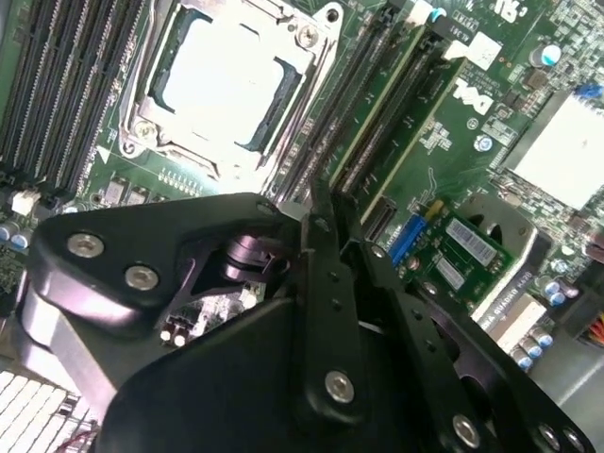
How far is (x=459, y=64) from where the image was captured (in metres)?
0.14

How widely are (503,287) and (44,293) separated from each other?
0.14m

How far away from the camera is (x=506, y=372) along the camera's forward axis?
3.73 inches

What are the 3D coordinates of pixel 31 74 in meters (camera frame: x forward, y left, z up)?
(0.161, 0.117, 0.065)

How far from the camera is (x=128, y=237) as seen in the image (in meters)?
0.08

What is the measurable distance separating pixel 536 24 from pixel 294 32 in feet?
0.35

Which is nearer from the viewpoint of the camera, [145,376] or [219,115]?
[145,376]

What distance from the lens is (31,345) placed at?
7.7cm

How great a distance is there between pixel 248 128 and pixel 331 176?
4.4 cm

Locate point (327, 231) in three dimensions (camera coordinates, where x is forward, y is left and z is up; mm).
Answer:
(125, -9, -3)

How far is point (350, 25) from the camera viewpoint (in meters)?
0.16

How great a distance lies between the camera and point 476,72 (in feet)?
0.56

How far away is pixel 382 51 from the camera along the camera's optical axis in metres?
0.16

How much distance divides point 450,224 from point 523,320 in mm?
86

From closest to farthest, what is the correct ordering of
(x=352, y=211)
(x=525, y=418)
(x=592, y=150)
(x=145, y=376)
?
(x=145, y=376) < (x=525, y=418) < (x=352, y=211) < (x=592, y=150)

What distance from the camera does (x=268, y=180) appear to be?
18.3 centimetres

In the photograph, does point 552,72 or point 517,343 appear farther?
point 517,343
